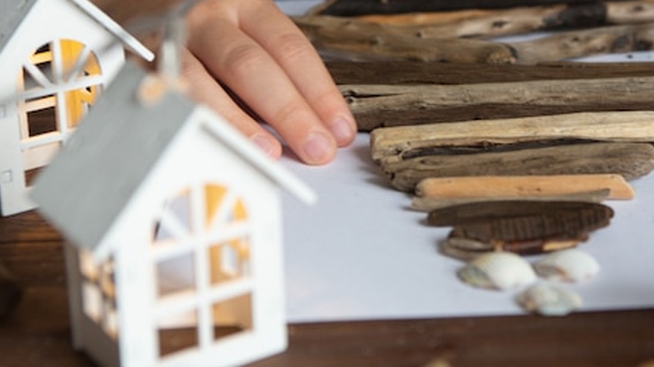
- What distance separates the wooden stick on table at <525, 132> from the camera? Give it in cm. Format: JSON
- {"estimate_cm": 66.6}
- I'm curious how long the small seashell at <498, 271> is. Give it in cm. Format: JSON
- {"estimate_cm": 2.4}
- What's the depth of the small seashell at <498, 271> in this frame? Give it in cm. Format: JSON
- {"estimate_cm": 58.3}
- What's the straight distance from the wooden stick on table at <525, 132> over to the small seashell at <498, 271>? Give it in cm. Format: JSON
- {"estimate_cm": 9.4}
